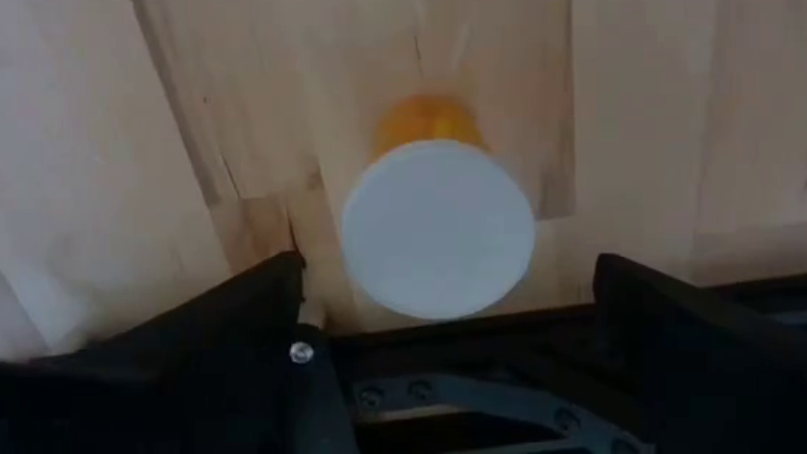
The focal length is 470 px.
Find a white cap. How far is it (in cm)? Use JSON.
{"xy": [438, 228], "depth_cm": 11.6}
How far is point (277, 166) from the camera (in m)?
0.18
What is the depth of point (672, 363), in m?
0.08
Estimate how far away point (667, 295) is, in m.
0.08
